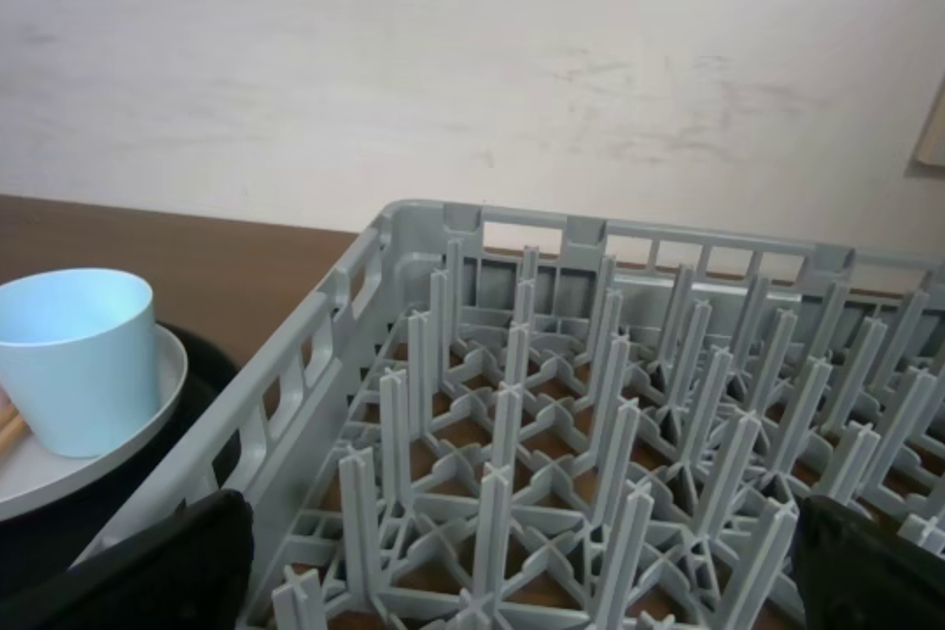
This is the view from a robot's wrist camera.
Operator: Which way should I slide the picture under the crop box to centre the light blue cup, left or right? Format: JSON
Robot: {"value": "right"}
Operator: If the light blue cup were moved across to the opposite side of the gripper, which way would it go in the image, right or left? Format: JSON
Robot: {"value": "right"}
